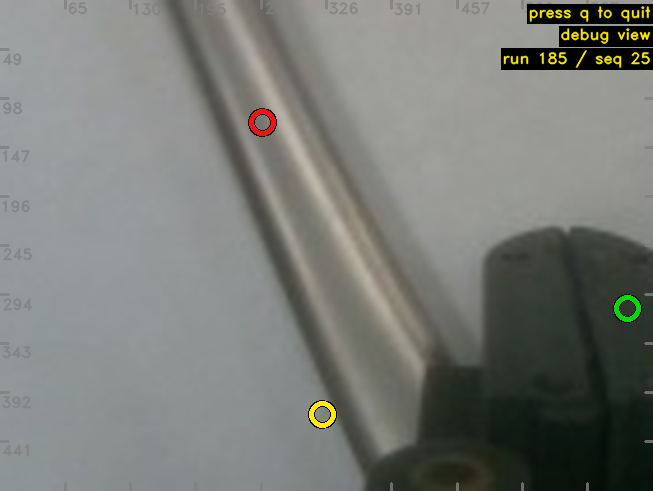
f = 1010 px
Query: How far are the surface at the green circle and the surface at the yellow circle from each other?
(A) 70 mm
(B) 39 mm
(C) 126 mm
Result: (B)
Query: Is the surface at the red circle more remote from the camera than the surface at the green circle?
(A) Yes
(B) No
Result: (A)
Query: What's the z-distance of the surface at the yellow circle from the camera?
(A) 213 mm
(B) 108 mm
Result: (B)
